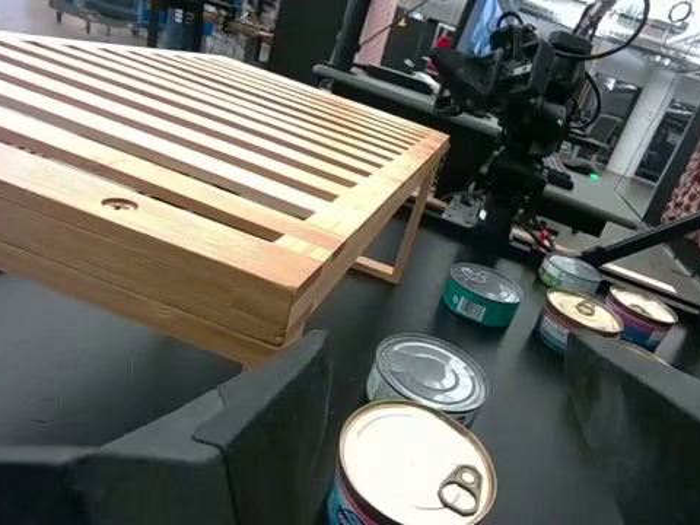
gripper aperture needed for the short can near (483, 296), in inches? 3.0
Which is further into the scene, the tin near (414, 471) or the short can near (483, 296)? short can
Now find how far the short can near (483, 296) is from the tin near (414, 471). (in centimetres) 28.6
